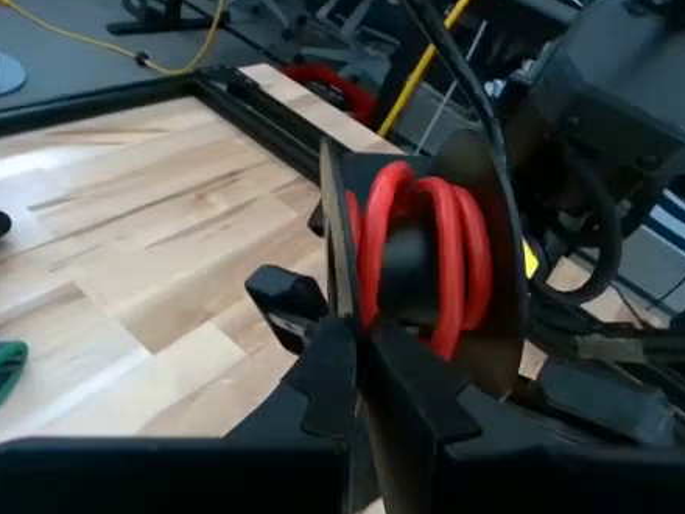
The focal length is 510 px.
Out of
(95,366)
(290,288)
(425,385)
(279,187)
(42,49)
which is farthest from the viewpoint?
(42,49)

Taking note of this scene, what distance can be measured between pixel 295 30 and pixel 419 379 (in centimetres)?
351.5

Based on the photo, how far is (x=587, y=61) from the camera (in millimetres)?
174

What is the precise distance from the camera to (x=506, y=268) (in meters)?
0.119

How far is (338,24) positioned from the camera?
2.651 meters

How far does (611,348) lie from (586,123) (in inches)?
12.94

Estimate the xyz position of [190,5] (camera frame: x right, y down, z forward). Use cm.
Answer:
(-92.2, -152.4, 295.9)

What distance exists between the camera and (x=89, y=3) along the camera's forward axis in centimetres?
263.1

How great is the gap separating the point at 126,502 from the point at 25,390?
0.311 m

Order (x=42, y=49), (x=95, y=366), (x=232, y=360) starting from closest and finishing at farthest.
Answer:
(x=95, y=366) → (x=232, y=360) → (x=42, y=49)

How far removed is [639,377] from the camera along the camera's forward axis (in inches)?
18.76

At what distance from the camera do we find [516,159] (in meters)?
0.209

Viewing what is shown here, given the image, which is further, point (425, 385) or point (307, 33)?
point (307, 33)

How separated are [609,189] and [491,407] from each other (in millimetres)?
154

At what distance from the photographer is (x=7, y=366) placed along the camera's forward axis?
0.907 ft

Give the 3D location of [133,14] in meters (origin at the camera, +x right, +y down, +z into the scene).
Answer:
(-1.165, -1.345, 2.683)

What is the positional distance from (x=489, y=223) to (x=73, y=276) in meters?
0.328

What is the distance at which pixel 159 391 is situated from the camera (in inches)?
12.42

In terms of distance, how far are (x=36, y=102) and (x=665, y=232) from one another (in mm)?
3036

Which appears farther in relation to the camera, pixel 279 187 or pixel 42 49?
pixel 42 49

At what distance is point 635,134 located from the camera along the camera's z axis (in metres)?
0.172

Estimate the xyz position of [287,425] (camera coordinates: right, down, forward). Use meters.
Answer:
(-0.007, 0.020, 0.061)

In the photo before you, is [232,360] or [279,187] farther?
[279,187]
